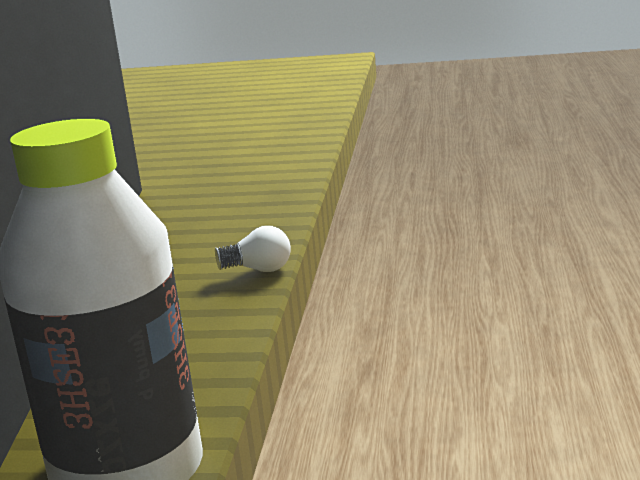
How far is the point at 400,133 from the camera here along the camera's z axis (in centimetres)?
351.4

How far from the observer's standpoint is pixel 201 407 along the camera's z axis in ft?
1.190

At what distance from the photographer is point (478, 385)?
1816mm

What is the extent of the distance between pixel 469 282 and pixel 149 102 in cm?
149.5

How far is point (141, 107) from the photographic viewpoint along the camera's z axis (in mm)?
853

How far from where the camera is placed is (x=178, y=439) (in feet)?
1.025

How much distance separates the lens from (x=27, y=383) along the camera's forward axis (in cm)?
30.2

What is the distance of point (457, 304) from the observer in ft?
7.047

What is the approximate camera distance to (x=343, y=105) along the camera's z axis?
79.1 centimetres

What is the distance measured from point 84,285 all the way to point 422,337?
1774 millimetres

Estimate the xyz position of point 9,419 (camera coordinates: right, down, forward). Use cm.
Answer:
(-11.7, 6.7, 34.9)

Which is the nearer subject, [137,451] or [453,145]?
[137,451]

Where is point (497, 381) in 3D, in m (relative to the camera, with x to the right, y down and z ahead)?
(0.348, 0.277, 1.823)

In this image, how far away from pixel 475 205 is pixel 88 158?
98.87 inches

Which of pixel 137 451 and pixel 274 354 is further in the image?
pixel 274 354

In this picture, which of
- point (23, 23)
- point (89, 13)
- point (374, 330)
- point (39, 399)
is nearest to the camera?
point (39, 399)
